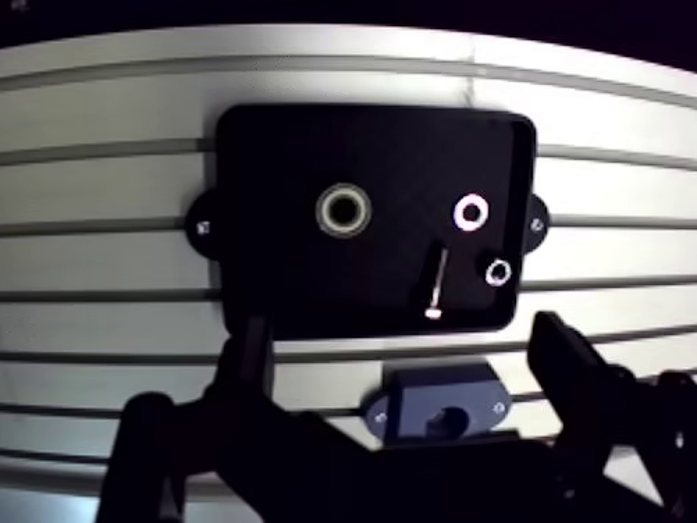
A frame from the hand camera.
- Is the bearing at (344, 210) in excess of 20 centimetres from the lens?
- Yes
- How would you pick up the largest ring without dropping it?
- Grip it gently by its outer edge.
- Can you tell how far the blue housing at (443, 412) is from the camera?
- 40.1 centimetres
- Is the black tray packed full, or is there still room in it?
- There is still plenty of room in it, with only a few small parts inside.
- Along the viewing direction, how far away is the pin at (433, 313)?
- 34.8 centimetres
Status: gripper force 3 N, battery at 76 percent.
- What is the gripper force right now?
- The gripper force is 3 N.
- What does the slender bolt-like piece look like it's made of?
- It looks like it is made of shiny metal.
